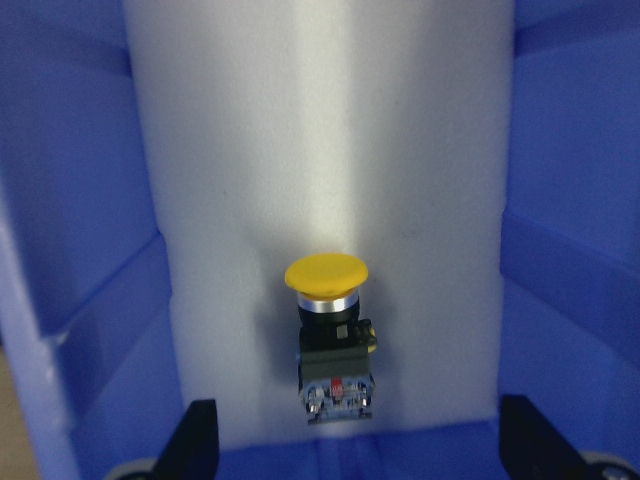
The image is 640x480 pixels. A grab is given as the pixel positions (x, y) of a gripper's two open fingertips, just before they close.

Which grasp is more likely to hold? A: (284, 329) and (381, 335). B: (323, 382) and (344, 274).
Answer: A

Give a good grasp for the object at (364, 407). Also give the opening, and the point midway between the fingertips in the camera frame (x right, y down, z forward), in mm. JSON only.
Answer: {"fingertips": [[274, 336], [391, 323]], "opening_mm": 60, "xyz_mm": [6, 46, 237]}

